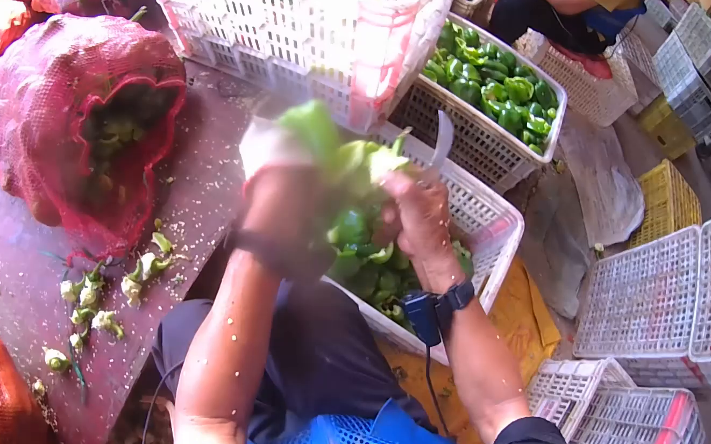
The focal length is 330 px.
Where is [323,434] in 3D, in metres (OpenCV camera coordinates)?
(-0.029, 0.234, 0.312)

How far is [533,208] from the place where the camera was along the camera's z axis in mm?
952

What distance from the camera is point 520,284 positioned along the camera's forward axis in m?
0.87

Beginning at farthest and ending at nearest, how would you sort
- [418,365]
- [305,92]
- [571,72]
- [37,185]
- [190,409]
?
1. [571,72]
2. [418,365]
3. [305,92]
4. [37,185]
5. [190,409]

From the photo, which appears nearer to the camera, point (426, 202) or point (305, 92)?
point (426, 202)

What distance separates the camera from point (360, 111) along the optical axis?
1.717 ft

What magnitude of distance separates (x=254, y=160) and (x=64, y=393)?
1.905 feet

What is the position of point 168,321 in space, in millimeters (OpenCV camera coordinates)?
(-272, 144, 413)

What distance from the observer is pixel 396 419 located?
355 mm

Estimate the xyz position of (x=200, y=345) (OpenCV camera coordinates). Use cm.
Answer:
(-14.8, 11.9, 27.9)

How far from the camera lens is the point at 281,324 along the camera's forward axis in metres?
0.37

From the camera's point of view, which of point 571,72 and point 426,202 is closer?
point 426,202

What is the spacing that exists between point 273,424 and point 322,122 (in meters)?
0.41

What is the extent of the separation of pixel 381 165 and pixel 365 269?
32.4 cm

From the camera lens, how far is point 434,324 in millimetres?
370

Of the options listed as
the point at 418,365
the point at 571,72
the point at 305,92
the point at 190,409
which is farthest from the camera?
the point at 571,72

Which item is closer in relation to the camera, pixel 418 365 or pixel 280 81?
pixel 280 81

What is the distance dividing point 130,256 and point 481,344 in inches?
22.25

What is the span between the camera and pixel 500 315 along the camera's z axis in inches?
33.76

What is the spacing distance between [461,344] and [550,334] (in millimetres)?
679

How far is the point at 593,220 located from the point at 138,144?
1.39 m

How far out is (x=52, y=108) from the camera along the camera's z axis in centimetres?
31.5

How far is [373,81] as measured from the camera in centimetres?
45.3
